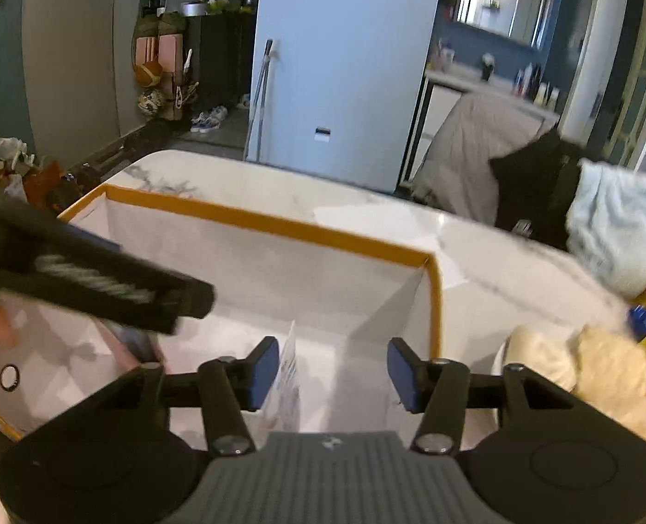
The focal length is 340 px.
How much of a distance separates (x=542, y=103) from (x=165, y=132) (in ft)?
8.506

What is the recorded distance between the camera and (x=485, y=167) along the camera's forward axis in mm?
765

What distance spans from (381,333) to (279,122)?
1798 mm

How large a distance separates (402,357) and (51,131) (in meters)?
2.439

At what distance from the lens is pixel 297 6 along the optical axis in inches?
55.45

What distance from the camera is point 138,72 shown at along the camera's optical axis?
207.1 cm

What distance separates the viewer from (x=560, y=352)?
0.233 m

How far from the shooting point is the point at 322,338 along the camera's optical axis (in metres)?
0.312

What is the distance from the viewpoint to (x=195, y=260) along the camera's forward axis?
0.967 ft

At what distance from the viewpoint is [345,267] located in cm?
26.5

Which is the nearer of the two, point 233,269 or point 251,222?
point 251,222

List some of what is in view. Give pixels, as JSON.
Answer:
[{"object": "white tube", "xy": [287, 385]}]

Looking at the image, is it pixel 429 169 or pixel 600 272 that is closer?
pixel 600 272

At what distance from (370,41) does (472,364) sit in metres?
1.653

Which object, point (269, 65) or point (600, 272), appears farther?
point (269, 65)

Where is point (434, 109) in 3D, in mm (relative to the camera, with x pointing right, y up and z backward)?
(577, 800, -1622)

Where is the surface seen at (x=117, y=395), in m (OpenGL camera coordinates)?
(-0.052, -0.033, -0.071)

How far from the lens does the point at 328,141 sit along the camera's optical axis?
186.0 centimetres
